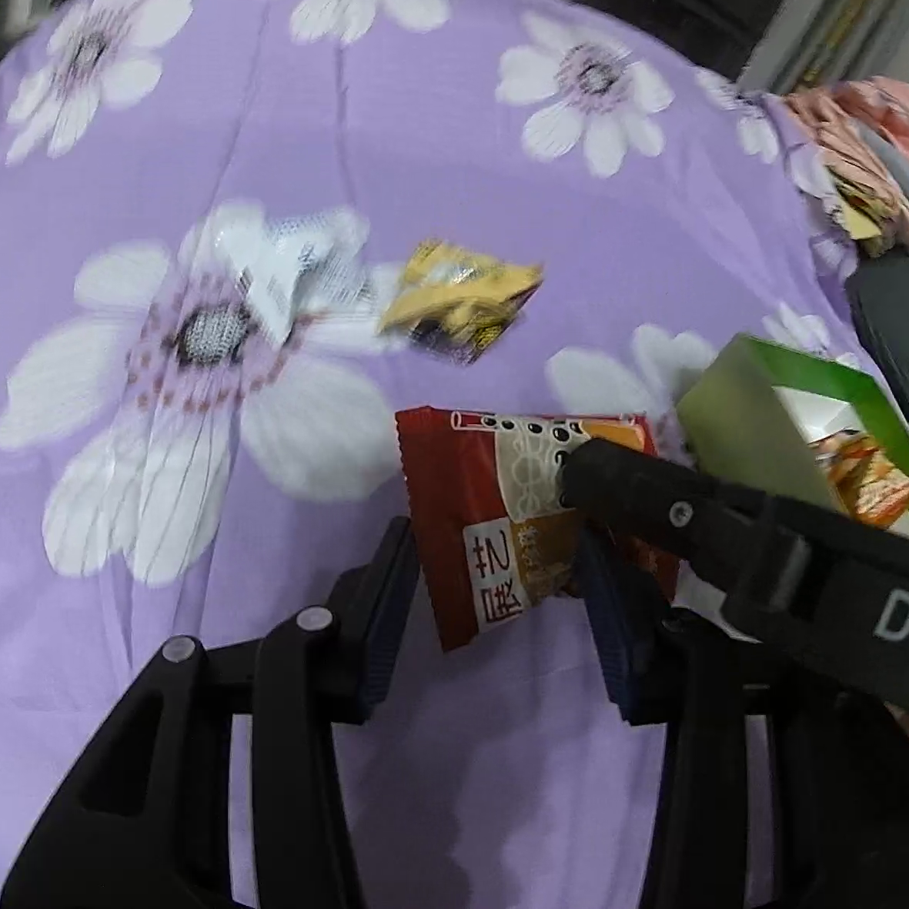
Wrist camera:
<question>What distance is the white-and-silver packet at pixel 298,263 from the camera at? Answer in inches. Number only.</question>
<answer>8.0</answer>
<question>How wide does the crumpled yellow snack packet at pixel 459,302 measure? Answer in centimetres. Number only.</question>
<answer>6.6</answer>
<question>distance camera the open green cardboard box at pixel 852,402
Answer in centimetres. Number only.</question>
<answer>33.2</answer>
